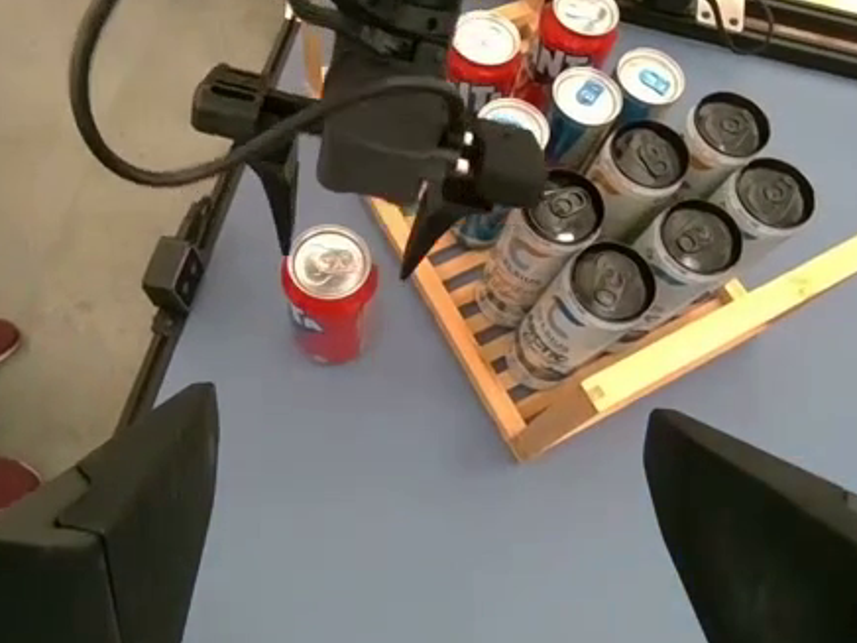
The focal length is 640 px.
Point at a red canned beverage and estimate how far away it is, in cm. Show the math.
Pixel: (329, 266)
Endpoints: (285, 293), (374, 293)
Size in pixels = 374 - 285 = 89 px
True size ≈ 5.7 cm
Distance = focal length * true size / size in pixels = 640 * 5.7 / 89 = 41.0 cm
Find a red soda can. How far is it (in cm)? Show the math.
Pixel: (576, 34)
Endpoints: (538, 30), (599, 66)
Size in pixels = sqrt((599 - 538)^2 + (66 - 30)^2) = 71 px
True size ≈ 5.7 cm
Distance = focal length * true size / size in pixels = 640 * 5.7 / 71 = 51.4 cm
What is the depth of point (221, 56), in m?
1.789
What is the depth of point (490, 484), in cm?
48.4
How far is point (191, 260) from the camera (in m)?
0.504
